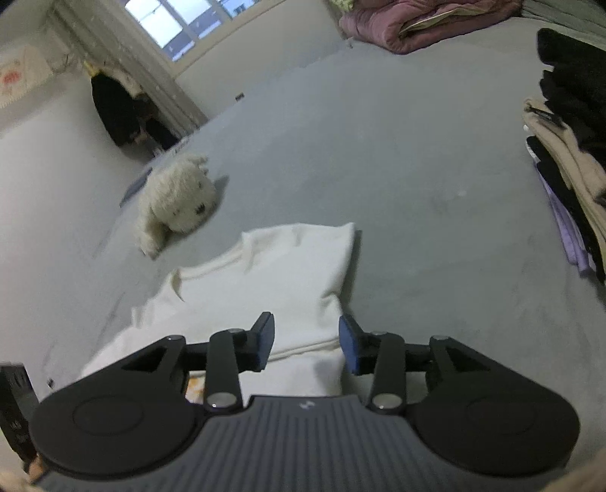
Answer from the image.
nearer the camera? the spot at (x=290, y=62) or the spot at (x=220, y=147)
the spot at (x=220, y=147)
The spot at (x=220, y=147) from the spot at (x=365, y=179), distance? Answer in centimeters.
59.6 centimeters
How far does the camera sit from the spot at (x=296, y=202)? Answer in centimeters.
35.1 centimeters
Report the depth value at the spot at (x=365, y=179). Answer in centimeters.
30.6 centimeters
